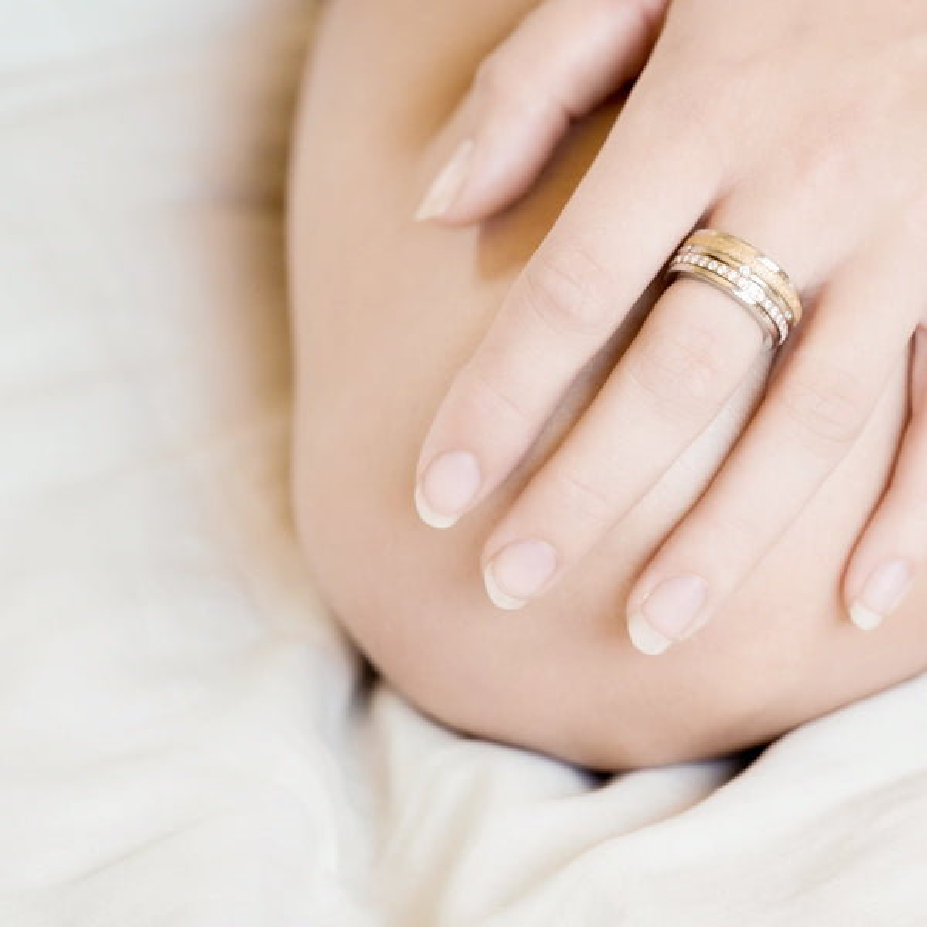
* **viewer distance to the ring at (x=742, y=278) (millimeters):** 320
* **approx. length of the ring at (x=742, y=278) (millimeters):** 20
